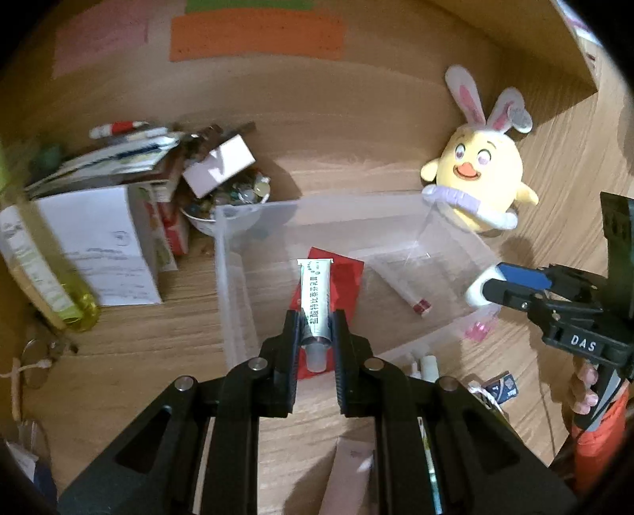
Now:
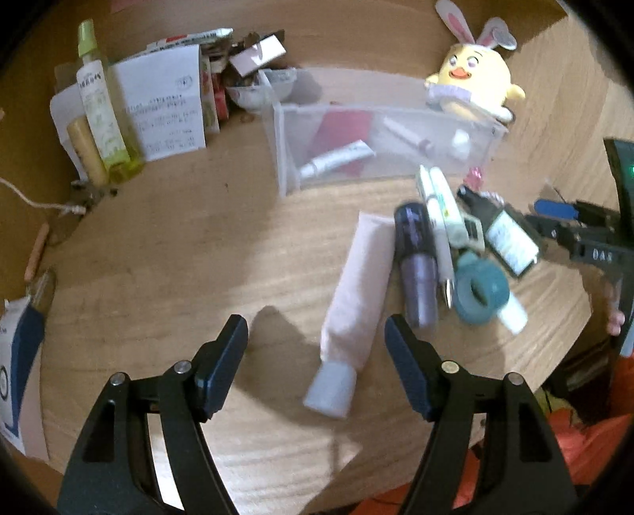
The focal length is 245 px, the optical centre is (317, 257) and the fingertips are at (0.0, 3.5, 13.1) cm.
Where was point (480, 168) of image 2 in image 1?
[486, 324]
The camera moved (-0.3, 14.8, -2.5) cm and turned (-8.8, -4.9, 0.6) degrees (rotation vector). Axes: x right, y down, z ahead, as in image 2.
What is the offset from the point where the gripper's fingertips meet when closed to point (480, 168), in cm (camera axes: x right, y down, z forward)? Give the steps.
Same point in image 1: (486, 324)
Lens distortion: too large to triangulate
Depth ≈ 23.5 cm
Right of the camera ≈ 19.8 cm
Down from the camera ≈ -10.9 cm
Offset = (right, down, depth) − fingertips = (19.8, -10.9, 23.5) − (0.0, 3.5, 13.1) = (19.8, -14.4, 10.4) cm
Would the fingertips close on that exact spot? no
